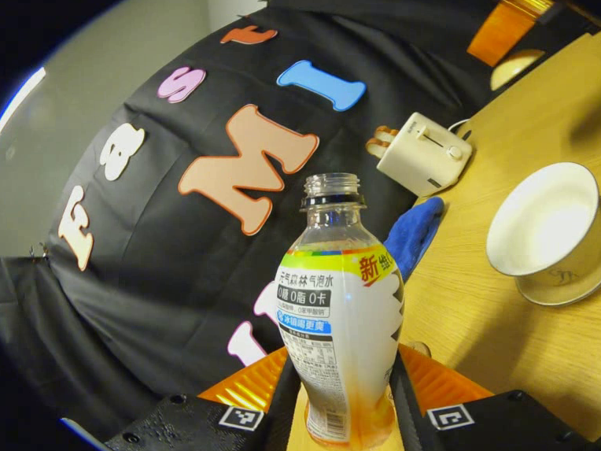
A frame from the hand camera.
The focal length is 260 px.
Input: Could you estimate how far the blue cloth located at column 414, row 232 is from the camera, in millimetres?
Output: 428 millimetres.
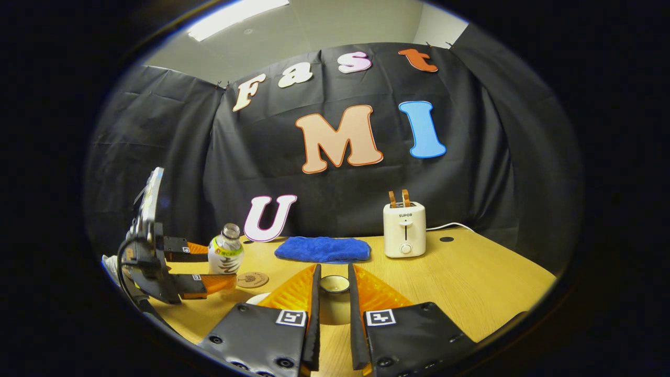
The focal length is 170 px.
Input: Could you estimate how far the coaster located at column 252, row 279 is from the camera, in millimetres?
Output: 367 millimetres.
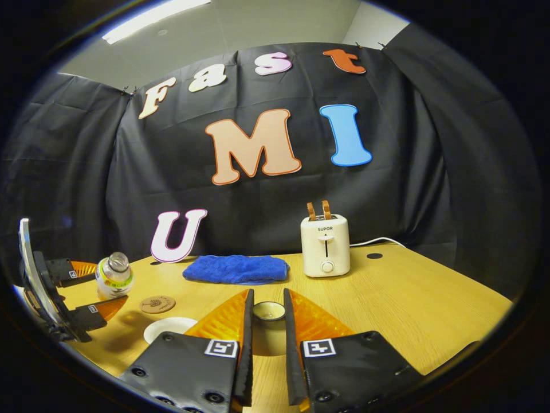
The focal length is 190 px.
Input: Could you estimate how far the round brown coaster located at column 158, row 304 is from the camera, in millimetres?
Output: 324 millimetres.
